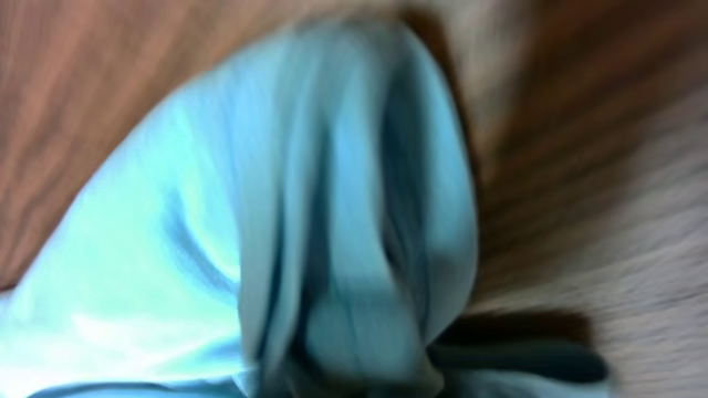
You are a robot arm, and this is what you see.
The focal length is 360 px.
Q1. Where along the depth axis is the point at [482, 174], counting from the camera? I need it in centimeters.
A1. 6.4 centimeters.

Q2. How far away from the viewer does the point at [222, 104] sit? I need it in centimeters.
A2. 7.3 centimeters.

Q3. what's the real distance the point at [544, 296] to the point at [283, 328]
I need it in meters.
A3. 0.056 meters.

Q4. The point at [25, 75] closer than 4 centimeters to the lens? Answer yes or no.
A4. No.

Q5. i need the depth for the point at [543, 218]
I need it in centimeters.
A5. 6.5 centimeters.

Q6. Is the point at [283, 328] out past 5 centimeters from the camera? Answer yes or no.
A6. Yes.

